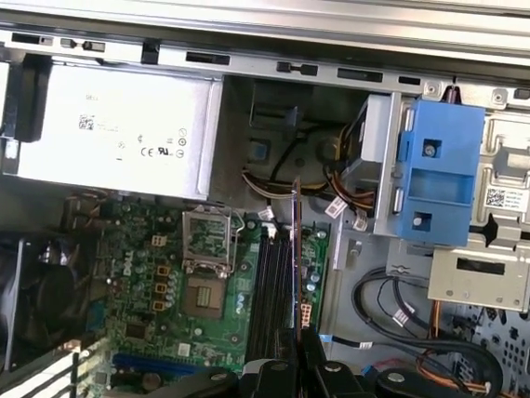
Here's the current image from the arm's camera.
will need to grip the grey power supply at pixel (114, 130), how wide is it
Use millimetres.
around 75 mm

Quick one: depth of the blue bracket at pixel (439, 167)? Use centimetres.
around 21 cm

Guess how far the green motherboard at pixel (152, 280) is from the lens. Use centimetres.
around 38 cm

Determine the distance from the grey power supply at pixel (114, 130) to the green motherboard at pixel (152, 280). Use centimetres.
around 19 cm

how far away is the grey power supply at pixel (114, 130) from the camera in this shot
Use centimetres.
around 24 cm

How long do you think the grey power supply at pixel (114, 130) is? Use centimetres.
around 11 cm

